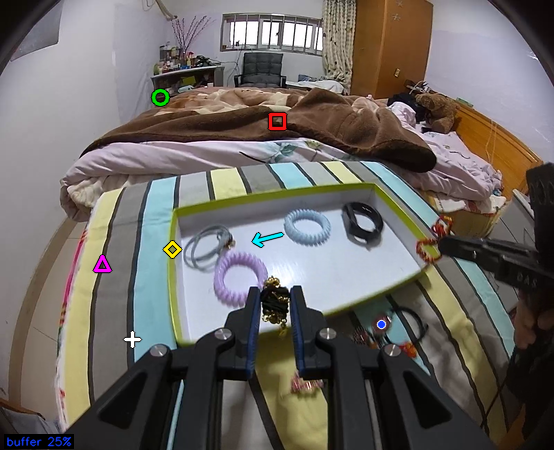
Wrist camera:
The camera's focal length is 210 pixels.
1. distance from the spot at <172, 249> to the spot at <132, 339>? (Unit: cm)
Looks like 9.5 centimetres.
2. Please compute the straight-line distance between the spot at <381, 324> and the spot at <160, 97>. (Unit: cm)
The distance is about 256.6 centimetres.
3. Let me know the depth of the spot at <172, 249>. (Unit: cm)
The camera is 18.7 centimetres from the spot at <172, 249>.
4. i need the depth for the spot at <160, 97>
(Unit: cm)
Estimated at 168.9 centimetres.
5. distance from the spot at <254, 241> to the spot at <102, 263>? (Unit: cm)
About 19.1 centimetres.
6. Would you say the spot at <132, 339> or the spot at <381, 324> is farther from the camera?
The spot at <381, 324> is the more distant one.
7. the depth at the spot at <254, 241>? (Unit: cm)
I'd estimate 23.4 centimetres.
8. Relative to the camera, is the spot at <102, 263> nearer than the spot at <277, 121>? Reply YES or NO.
YES
